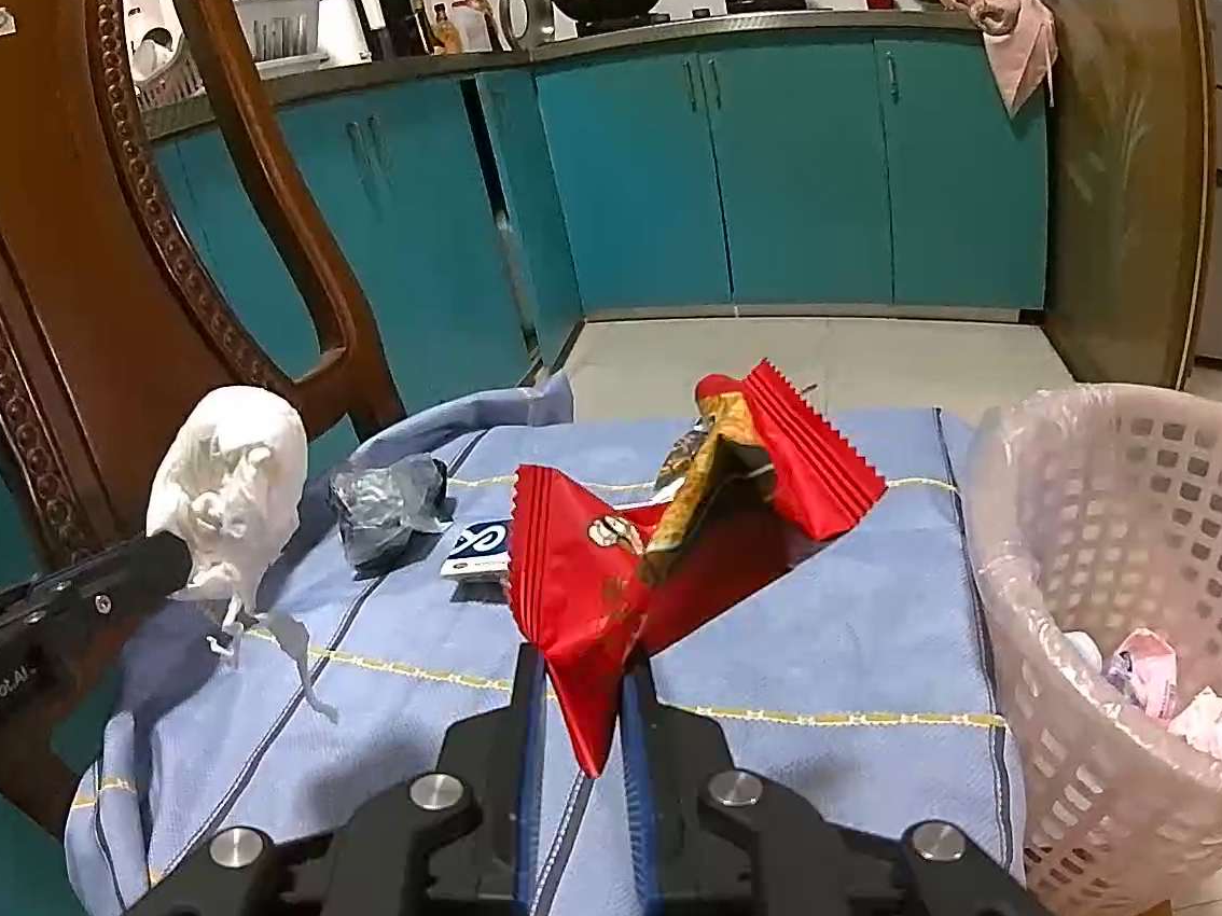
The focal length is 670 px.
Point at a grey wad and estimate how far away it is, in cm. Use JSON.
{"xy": [391, 508], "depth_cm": 37.6}
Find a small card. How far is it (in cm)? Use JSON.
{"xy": [476, 550], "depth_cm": 34.7}
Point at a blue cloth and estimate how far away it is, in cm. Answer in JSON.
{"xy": [810, 657], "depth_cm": 26.4}
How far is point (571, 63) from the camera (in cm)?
137.8
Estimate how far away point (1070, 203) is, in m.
1.08
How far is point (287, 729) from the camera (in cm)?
29.2
